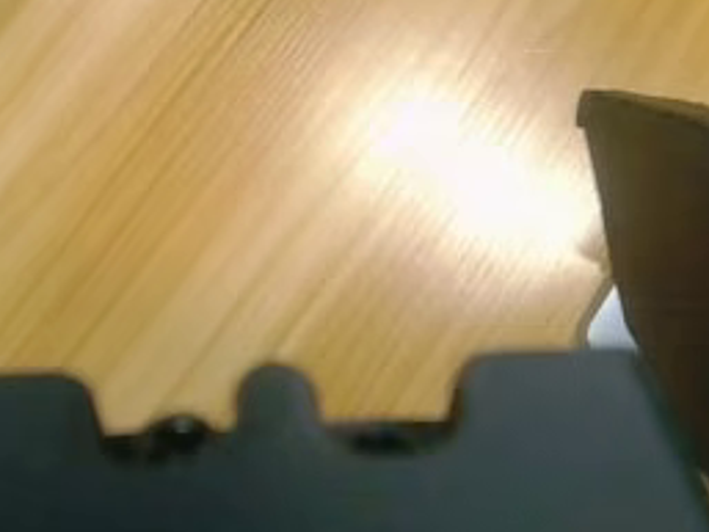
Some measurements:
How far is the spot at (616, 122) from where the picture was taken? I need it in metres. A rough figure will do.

0.12

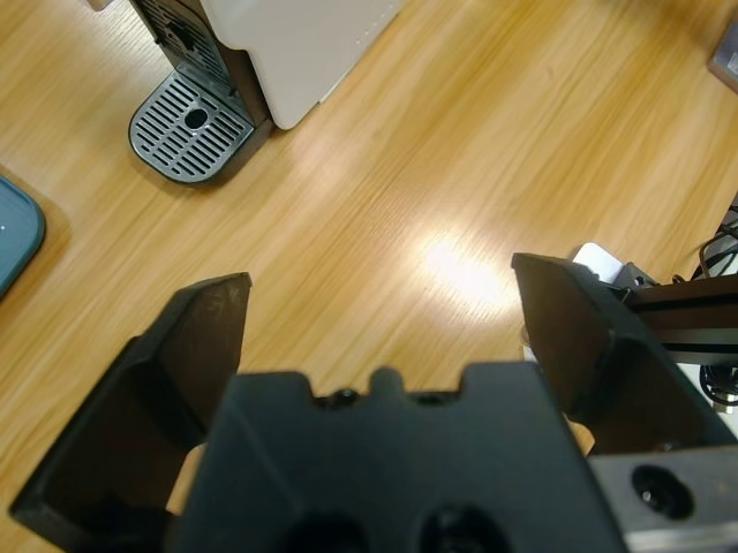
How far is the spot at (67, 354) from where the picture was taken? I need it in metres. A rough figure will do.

0.28

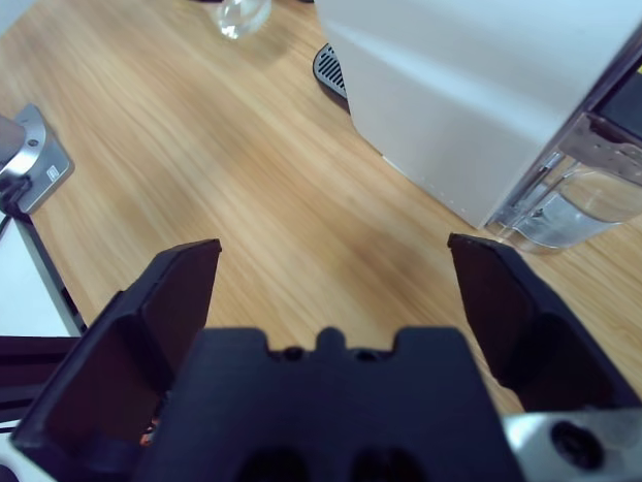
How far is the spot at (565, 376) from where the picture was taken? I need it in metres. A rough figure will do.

0.07

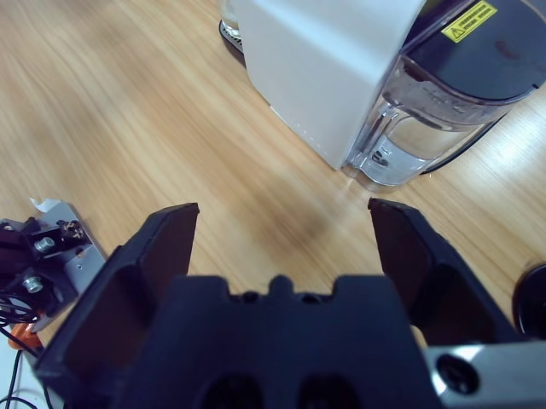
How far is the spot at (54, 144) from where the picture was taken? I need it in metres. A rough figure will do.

0.33

